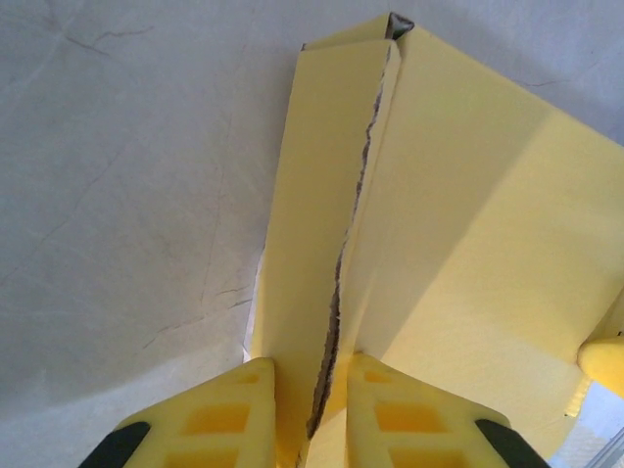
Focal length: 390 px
Find the distance between the surface at (485, 438) and the surface at (526, 241). [centimetres] Roughly is fine. Answer: The distance is about 9 cm.
Estimate, in the real 3D scene, the distance from the surface at (71, 426) to the surface at (186, 292). [centimetres] Roughly is fine. Answer: About 4 cm, straight-line.
Let me know the depth of the surface at (132, 151). [centimetres] Roughly is fine. Answer: It's 8 cm away.
what depth is the surface at (186, 292) at
[centimetres] Roughly is fine. Answer: It's about 9 cm away.
Determine the distance from the surface at (24, 66) to the surface at (132, 151). [centimetres] Roughly is fine. Answer: Estimated: 2 cm.
the surface at (24, 66) further from lens than the surface at (526, 241) Answer: no
How far is the surface at (468, 93) from where the picture was taken? [centimetres] Roughly is fine. Answer: It's 9 cm away.
